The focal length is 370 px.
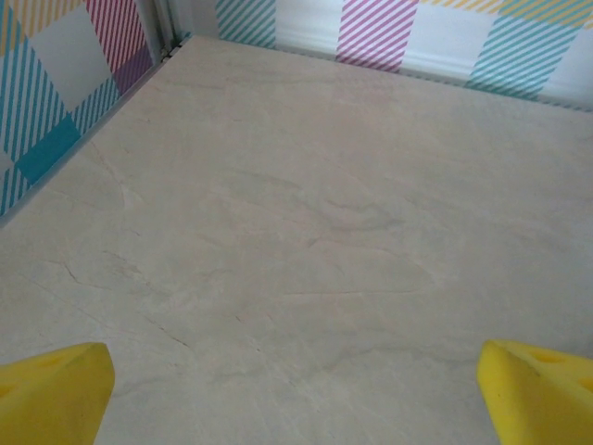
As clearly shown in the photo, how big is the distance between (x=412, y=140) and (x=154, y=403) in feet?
1.115

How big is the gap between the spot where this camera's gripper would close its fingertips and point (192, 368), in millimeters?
179

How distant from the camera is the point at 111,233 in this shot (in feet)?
1.017

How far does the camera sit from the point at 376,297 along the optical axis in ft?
0.922

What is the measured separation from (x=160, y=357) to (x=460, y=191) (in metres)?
0.299

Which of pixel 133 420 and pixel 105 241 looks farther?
pixel 105 241

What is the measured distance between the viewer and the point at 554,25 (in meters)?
0.396

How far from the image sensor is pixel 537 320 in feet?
0.896

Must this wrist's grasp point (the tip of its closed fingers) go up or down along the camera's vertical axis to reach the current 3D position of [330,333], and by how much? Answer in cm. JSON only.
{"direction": "down", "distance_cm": 4.4}

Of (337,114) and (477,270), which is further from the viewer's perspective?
(337,114)

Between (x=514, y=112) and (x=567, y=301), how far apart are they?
0.803ft

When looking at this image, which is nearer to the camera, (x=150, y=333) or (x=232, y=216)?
(x=150, y=333)

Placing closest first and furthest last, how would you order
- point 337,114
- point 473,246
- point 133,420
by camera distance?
point 133,420, point 473,246, point 337,114

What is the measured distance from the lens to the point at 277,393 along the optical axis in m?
0.238

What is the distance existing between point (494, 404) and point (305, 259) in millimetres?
216

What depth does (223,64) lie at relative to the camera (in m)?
0.469

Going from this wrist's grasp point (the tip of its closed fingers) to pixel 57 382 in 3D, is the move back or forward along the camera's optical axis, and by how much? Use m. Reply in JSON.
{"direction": "back", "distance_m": 0.020}

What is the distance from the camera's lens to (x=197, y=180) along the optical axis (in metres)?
0.348

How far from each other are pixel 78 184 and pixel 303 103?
0.831 feet

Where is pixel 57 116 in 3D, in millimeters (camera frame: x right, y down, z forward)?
(-265, -122, 408)

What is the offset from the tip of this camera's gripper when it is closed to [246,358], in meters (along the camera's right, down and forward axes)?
(-0.031, 0.058, 0.159)

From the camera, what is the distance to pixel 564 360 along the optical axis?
3.02 inches

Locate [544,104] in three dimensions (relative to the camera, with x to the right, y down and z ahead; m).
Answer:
(0.307, -0.145, 0.437)

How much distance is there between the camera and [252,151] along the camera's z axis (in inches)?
14.74

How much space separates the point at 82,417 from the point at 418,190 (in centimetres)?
32.5

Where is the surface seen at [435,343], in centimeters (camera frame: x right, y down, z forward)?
(10.4, 8.6, 26.1)

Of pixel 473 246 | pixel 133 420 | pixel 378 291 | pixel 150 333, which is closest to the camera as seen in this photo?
pixel 133 420
